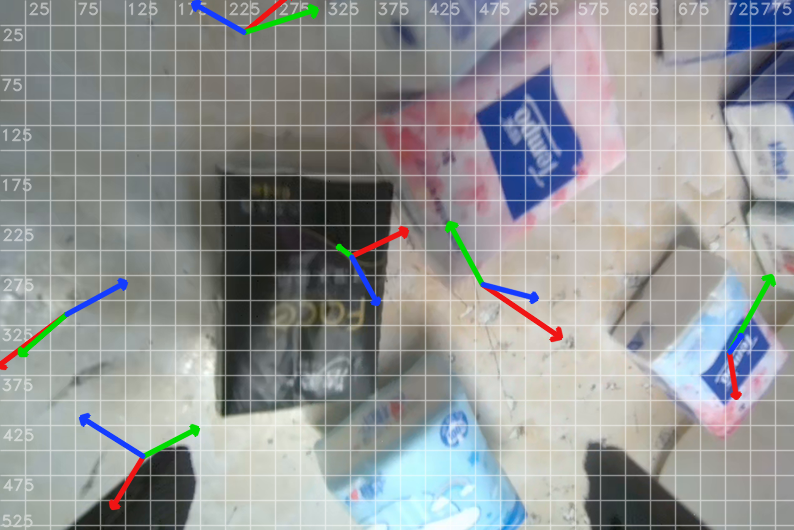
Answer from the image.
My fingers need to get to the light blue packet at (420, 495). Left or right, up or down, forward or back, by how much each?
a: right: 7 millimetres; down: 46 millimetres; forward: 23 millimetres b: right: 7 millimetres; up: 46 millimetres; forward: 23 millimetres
a

